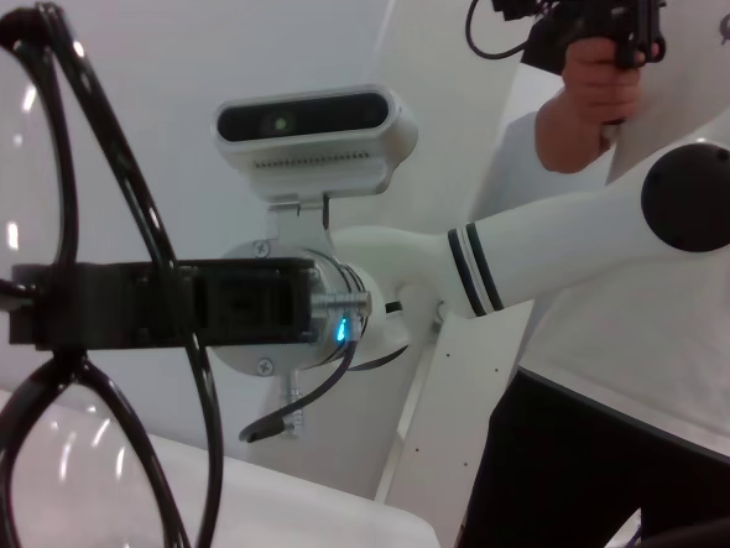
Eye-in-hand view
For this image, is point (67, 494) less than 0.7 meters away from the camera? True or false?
true
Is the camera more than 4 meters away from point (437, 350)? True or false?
false
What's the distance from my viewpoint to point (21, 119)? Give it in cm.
Estimated at 71.9 centimeters.
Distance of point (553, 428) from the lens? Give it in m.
Around 0.944 meters.
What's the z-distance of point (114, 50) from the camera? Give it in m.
The camera is 0.722 meters from point (114, 50).
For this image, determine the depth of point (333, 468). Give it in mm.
Approximately 1810 millimeters.
